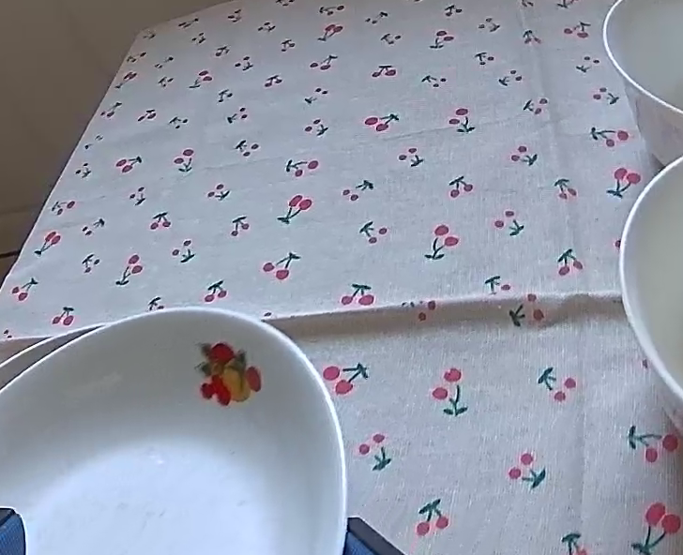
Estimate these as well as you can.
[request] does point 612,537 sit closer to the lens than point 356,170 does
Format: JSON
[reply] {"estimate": true}
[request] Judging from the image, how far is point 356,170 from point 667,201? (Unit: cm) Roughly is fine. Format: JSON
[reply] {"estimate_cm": 16}
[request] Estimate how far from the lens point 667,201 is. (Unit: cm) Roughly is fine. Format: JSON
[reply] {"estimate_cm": 20}
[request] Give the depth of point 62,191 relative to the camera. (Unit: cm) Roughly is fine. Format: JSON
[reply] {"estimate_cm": 40}
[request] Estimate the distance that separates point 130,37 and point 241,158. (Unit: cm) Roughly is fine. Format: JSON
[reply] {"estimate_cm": 53}
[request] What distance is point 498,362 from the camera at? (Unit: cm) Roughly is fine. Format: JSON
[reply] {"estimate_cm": 24}
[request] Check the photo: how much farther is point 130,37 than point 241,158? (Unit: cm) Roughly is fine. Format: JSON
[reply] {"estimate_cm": 43}
